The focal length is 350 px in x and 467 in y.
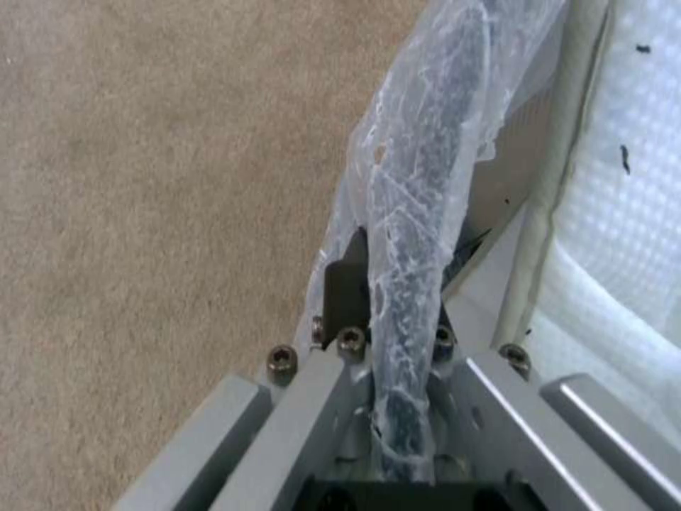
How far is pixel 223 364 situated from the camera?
0.343 metres

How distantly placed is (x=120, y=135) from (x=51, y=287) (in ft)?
0.464

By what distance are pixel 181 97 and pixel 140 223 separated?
0.402ft

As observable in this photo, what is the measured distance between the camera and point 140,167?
0.385m

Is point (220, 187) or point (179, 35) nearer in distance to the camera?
point (220, 187)

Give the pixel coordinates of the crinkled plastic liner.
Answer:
[418,178]

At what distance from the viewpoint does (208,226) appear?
374 mm

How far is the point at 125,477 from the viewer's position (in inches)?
12.47

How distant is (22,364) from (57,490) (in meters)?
0.100

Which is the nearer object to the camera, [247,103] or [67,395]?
[67,395]

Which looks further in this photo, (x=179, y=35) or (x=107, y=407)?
(x=179, y=35)

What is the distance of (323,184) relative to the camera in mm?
389

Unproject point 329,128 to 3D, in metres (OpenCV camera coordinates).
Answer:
(-0.013, -0.113, 0.406)

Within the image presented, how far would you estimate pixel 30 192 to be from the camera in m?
0.373

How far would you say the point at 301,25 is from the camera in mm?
436

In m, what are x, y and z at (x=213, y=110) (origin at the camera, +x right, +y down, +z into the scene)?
(-0.149, -0.130, 0.405)

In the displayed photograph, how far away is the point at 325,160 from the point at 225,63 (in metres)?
0.157

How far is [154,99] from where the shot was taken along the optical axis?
0.404 meters
